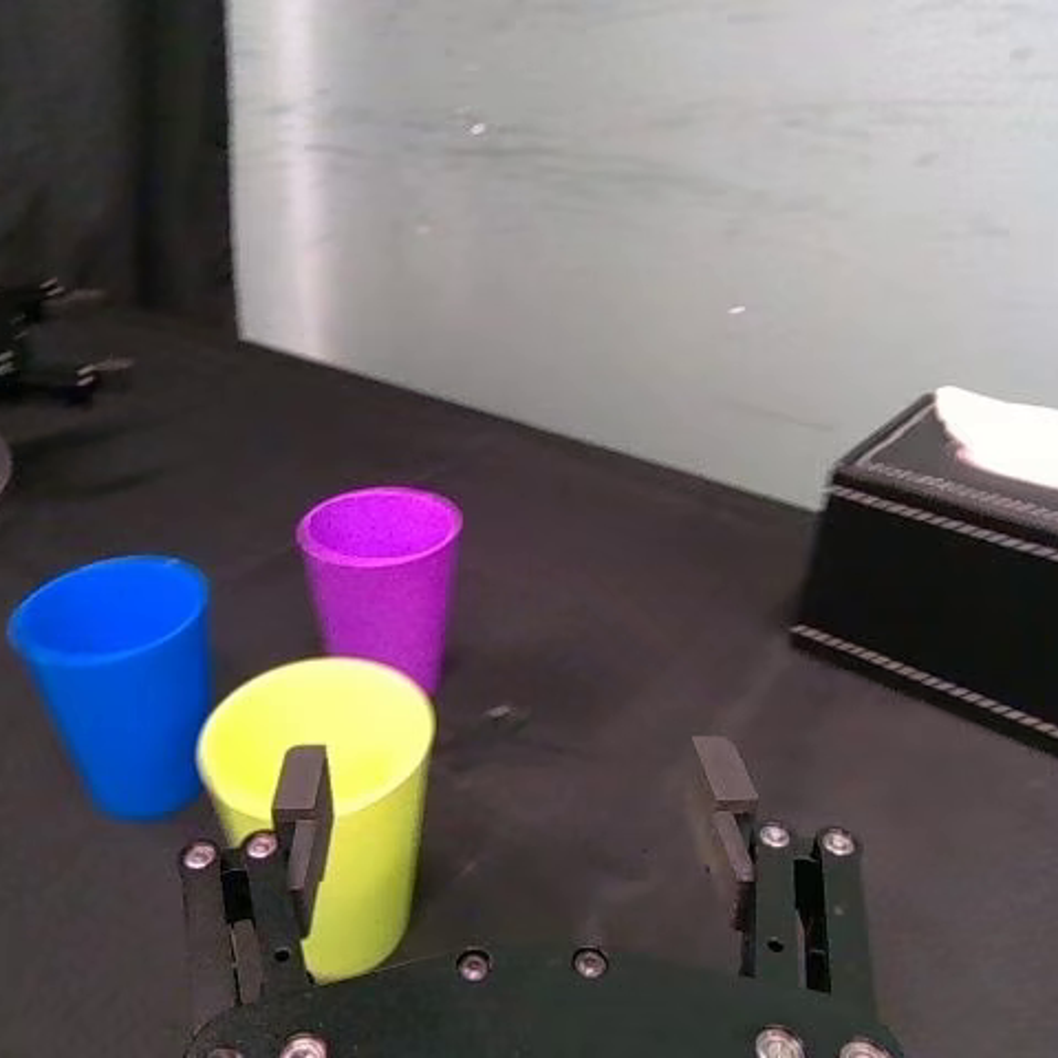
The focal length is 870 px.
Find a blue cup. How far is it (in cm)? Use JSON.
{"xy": [109, 706], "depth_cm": 28.2}
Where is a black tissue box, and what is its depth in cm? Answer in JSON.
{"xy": [986, 594], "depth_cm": 34.2}
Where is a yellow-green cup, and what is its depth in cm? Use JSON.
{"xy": [353, 706], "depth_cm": 27.2}
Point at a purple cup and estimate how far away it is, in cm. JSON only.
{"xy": [404, 600], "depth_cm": 33.5}
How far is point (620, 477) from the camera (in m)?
0.578
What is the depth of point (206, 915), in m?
0.147
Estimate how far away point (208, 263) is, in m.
1.047
